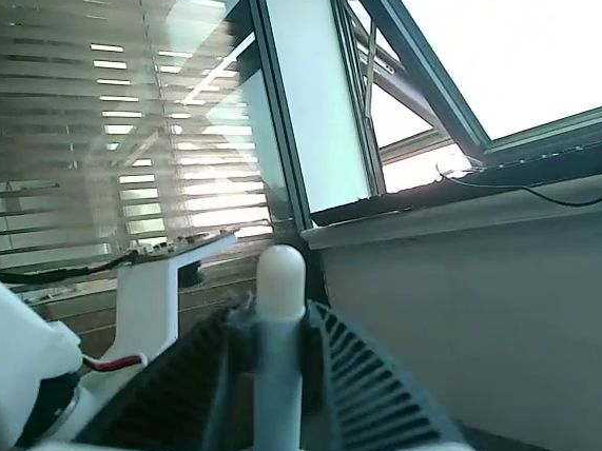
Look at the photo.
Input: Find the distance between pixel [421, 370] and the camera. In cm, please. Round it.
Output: 64
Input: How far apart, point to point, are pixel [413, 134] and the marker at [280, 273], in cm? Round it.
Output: 115
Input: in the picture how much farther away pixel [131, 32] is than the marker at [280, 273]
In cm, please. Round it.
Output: 62
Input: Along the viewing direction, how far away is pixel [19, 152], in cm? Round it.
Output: 63
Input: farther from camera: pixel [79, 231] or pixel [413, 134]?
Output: pixel [413, 134]
